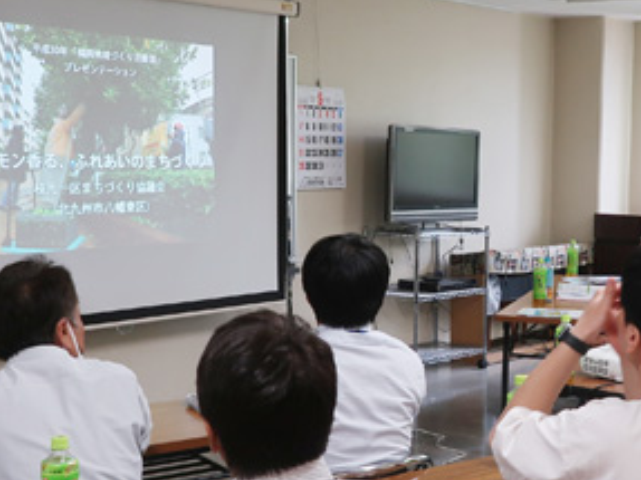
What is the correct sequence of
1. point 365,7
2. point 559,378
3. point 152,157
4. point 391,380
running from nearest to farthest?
1. point 559,378
2. point 391,380
3. point 152,157
4. point 365,7

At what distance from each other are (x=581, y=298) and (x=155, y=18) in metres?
2.82

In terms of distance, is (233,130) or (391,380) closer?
(391,380)

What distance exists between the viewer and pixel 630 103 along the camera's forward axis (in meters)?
8.99

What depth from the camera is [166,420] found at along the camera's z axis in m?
3.53

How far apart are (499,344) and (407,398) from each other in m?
5.27

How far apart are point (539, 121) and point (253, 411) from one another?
297 inches

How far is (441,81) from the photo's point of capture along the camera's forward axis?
26.1 feet

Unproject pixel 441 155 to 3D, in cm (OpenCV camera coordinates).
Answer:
(88, -62, 768)

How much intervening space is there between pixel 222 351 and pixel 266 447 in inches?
6.7

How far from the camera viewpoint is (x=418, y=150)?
7484 millimetres

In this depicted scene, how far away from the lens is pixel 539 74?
881 centimetres

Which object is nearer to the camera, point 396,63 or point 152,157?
point 152,157

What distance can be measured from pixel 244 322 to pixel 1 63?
4042 millimetres

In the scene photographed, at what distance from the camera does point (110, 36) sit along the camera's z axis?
5.91 metres

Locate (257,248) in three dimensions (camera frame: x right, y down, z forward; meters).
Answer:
(-0.37, 0.06, 6.71)

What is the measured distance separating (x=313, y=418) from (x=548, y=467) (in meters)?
0.40

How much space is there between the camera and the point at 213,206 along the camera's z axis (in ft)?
21.2

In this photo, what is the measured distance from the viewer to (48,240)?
18.9 feet

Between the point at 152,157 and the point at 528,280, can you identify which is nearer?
the point at 152,157

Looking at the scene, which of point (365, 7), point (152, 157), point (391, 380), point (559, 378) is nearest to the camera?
point (559, 378)

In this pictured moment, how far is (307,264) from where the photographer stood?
302 cm

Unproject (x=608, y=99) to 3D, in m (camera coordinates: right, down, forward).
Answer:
(2.43, -1.20, 8.69)
